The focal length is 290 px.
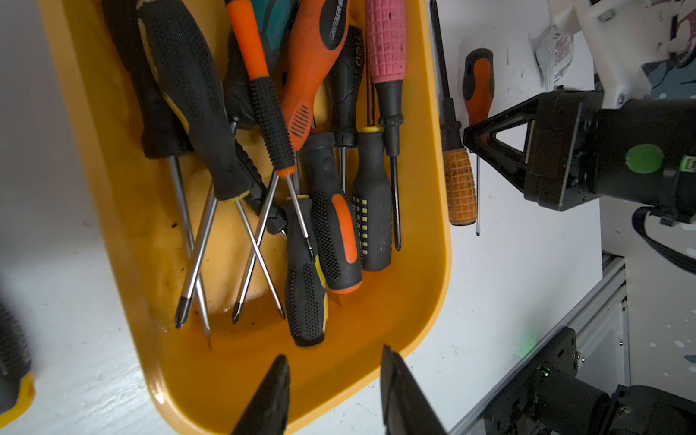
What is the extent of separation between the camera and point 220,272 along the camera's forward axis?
0.17 m

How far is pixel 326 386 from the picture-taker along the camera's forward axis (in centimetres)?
14.9

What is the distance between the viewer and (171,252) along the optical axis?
15.5 cm

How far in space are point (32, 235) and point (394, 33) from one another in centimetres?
19.9

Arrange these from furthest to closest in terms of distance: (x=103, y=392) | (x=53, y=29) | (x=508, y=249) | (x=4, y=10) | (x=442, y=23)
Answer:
1. (x=508, y=249)
2. (x=442, y=23)
3. (x=103, y=392)
4. (x=4, y=10)
5. (x=53, y=29)

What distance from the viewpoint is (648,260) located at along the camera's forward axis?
52.2cm

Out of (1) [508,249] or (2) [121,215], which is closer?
(2) [121,215]

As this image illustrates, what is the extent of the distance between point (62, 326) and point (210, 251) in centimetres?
7.2

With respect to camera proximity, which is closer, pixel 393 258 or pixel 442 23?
pixel 393 258

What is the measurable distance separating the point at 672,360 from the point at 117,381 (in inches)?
31.53

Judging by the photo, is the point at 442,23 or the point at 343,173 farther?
the point at 442,23

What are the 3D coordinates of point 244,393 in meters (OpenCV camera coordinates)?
(-0.051, 0.081, 0.146)

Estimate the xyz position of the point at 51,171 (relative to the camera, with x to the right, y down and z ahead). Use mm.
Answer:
(-137, -20, 128)

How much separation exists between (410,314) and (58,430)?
0.618 feet

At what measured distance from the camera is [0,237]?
12.1cm

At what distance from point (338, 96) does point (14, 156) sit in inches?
6.38

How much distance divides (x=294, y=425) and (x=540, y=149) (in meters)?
0.20

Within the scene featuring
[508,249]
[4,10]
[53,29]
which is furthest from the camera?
[508,249]

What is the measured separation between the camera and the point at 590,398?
1.105ft

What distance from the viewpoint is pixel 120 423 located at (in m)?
0.15

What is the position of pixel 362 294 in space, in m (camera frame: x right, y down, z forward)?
(0.009, 0.049, 0.203)

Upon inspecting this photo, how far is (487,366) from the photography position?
0.34 m

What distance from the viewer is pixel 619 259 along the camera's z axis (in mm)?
546
